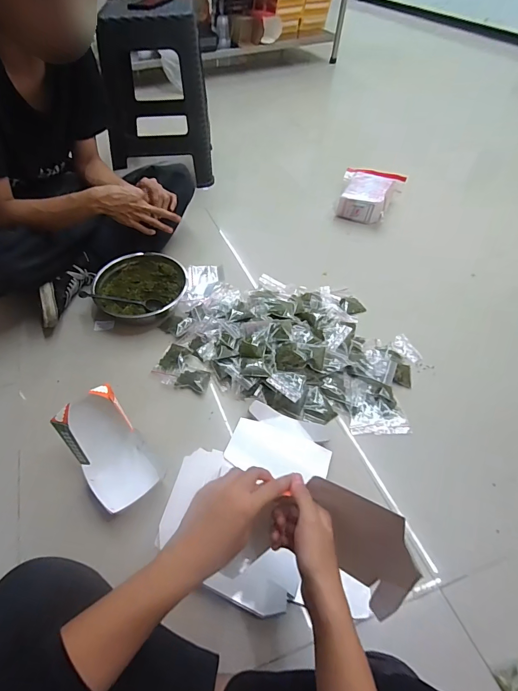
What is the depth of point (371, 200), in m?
1.15
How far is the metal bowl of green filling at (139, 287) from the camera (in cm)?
93.3
